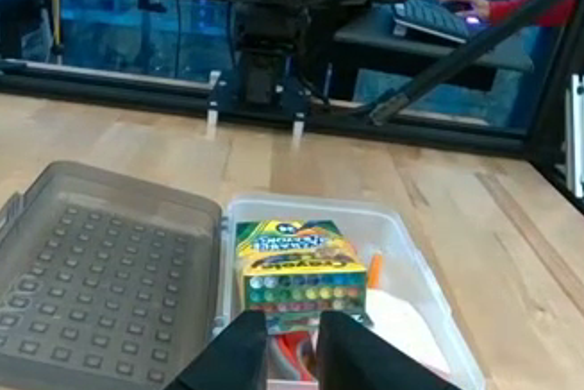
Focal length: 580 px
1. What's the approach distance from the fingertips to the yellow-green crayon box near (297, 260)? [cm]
About 21.1 centimeters along the axis.
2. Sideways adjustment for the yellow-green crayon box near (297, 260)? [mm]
Maybe 21 millimeters to the right.
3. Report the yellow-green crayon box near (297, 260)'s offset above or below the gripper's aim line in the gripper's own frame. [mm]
Go 69 millimeters down.
